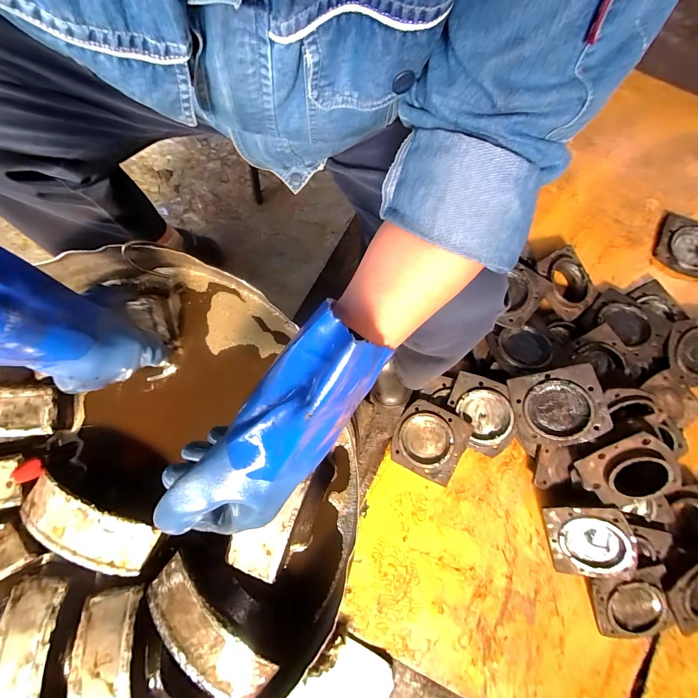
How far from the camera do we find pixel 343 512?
414 mm

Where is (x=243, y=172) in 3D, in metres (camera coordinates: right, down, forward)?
(-0.270, -0.451, 0.828)

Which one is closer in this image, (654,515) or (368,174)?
(368,174)

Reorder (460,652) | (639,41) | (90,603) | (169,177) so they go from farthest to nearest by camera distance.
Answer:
1. (169,177)
2. (460,652)
3. (90,603)
4. (639,41)

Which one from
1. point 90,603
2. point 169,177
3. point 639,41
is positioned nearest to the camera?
point 639,41

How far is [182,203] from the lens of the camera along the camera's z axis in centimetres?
82.3

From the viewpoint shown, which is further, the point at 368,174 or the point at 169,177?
the point at 169,177

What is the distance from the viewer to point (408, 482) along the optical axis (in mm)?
757

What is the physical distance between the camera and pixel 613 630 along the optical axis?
2.437ft

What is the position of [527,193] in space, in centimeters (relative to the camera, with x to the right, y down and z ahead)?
(11.8, -10.3, 21.4)

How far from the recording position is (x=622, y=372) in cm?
79.5

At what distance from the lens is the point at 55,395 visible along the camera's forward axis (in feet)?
1.315

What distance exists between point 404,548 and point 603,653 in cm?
52.9

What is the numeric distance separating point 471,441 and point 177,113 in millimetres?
756

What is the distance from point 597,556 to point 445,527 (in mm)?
342

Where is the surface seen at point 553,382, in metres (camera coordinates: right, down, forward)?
(0.434, 0.071, 0.687)

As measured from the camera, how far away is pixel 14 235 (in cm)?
80.3

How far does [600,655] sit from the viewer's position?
749 millimetres

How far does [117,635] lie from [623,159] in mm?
1613

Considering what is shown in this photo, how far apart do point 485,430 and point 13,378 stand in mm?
841

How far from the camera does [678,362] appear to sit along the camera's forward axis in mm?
964

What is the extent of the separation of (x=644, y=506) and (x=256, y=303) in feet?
3.232

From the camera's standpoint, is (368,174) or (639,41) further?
(368,174)
